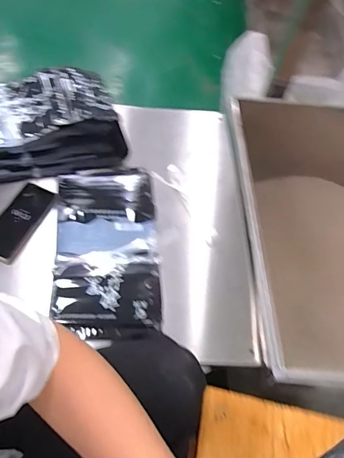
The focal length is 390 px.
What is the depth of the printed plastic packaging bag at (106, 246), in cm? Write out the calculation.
Endpoints: (106, 170), (106, 346)
Actual size ~ 31.1 cm
Size in pixels = 346 - 170 = 176 px
Distance = focal length * actual size / size in pixels = 390 * 31.1 / 176 = 68.9 cm
